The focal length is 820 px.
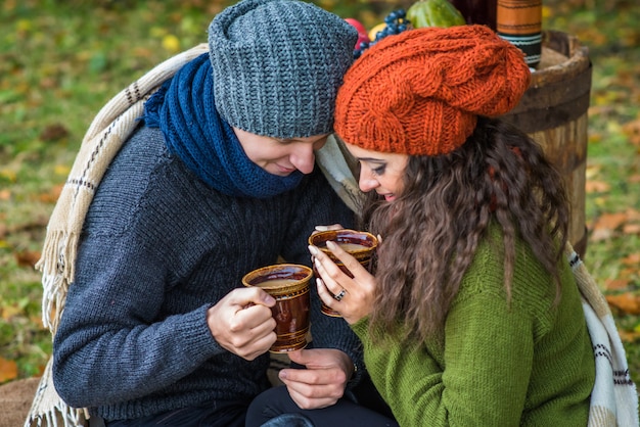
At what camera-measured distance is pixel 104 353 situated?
2.08 m

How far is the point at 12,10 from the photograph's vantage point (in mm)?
9102

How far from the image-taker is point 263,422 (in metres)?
2.35

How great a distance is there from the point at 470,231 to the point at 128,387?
37.9 inches

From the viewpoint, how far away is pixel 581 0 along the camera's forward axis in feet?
28.8

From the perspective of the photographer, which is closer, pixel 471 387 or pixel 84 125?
pixel 471 387

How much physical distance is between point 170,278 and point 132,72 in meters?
5.43

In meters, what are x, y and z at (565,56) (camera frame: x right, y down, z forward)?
(0.97, -0.62, 3.21)

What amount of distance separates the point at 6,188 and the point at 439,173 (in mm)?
3957

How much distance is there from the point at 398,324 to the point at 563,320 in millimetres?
410

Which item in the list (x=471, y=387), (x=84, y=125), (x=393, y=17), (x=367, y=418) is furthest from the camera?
(x=84, y=125)

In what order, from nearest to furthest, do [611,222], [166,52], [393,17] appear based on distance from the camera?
[393,17] → [611,222] → [166,52]

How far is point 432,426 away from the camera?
76.5 inches

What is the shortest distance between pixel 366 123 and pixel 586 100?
1300mm

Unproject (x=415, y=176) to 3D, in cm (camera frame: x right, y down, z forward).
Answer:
(23, -9, 195)

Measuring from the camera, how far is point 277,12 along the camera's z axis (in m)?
2.04

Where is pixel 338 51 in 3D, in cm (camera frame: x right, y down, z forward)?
(5, -41, 205)

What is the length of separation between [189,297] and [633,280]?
8.19ft

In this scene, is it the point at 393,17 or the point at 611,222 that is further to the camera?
the point at 611,222

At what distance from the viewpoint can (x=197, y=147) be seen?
7.02ft

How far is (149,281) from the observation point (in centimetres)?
216

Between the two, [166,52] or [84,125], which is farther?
[166,52]

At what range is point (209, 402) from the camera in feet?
7.83
